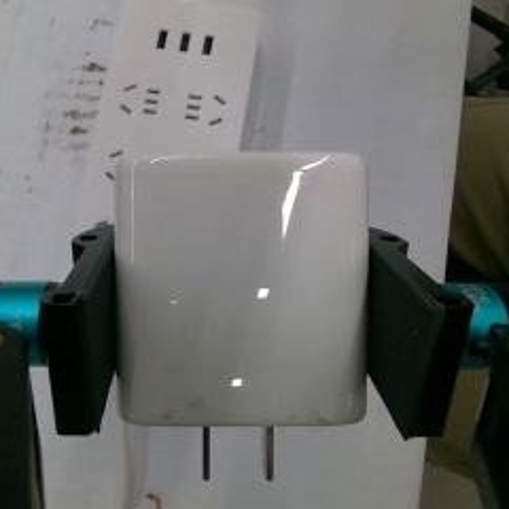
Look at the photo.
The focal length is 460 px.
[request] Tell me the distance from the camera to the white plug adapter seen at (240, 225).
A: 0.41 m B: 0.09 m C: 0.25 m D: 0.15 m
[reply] B
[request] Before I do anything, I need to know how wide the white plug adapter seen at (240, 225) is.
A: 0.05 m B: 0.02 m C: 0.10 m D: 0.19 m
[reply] A
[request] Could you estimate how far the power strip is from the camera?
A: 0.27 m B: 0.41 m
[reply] A
